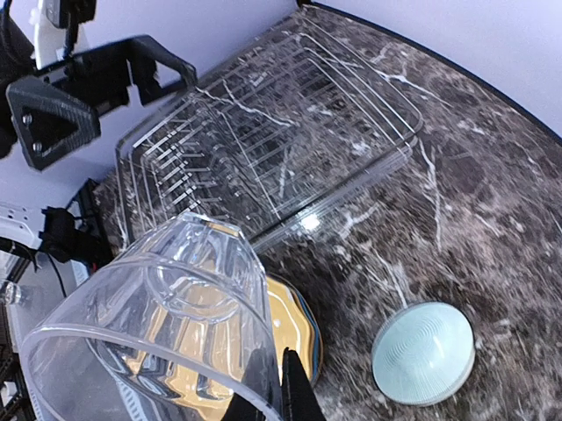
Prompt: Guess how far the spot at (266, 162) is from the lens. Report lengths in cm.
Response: approx. 48.6 centimeters

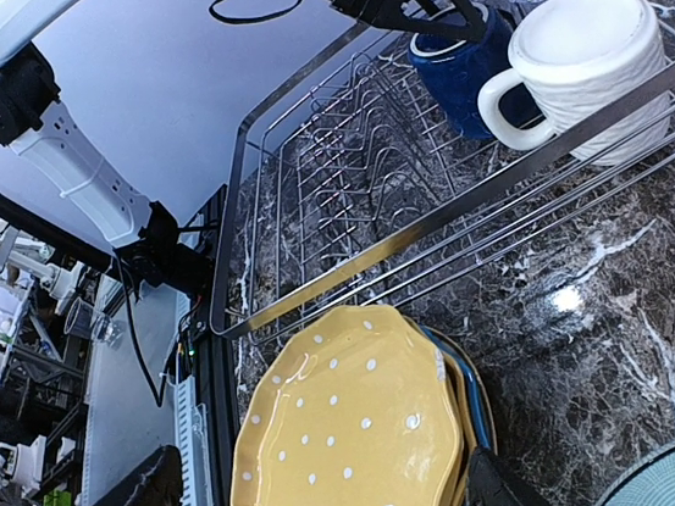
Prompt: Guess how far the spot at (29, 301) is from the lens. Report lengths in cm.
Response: approx. 286.3 centimeters

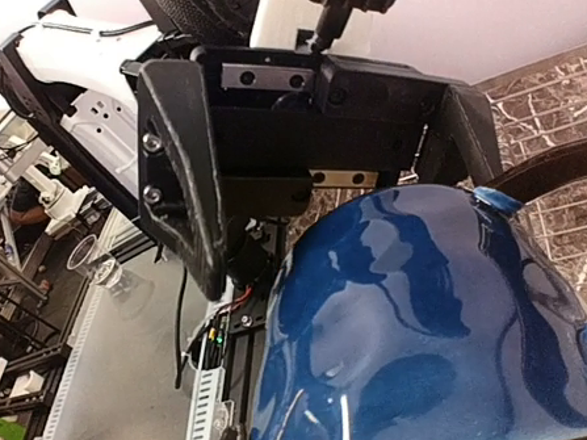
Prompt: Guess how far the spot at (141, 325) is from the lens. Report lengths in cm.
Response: approx. 71.4 centimeters

